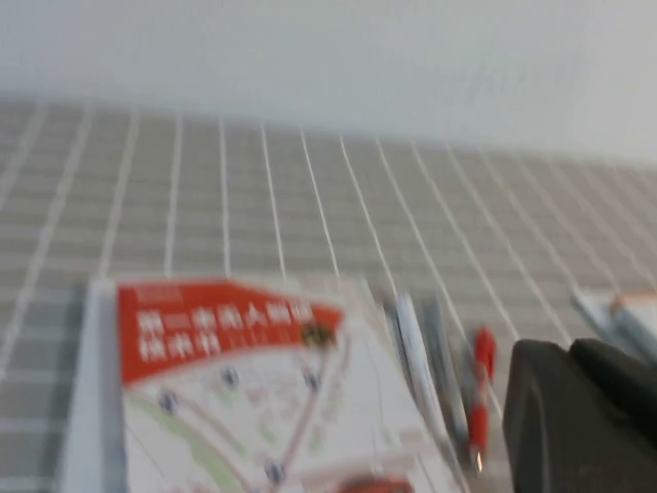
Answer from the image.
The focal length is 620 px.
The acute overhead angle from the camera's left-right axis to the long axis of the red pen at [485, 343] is 75°.
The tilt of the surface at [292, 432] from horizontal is 0°.
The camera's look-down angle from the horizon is 35°.
